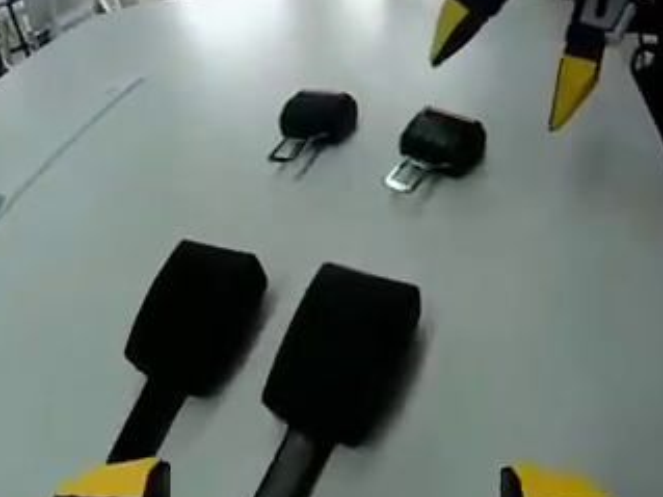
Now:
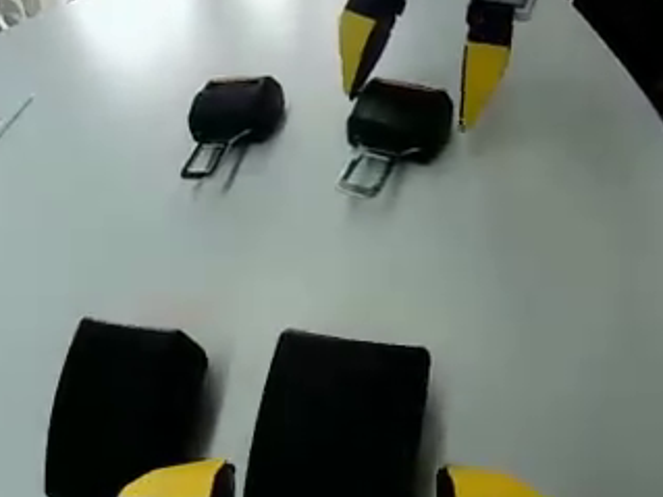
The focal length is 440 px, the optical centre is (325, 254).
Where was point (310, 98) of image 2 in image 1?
[376, 118]
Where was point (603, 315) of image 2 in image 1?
[573, 309]
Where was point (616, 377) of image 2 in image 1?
[573, 356]
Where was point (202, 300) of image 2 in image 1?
[269, 249]
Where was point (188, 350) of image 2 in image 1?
[256, 271]
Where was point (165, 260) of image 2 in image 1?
[245, 218]
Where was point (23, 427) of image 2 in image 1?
[108, 321]
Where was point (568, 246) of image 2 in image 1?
[556, 254]
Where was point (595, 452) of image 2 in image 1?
[543, 407]
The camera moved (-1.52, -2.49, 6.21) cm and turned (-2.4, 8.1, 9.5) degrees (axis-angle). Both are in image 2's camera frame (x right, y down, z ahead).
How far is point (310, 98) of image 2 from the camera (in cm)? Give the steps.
Same point in image 1: (376, 118)
Lens distortion: too large to triangulate
Depth: about 27.6 cm
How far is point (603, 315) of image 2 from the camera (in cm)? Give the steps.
Same point in image 1: (573, 309)
Lens distortion: too large to triangulate
Depth: about 15.8 cm
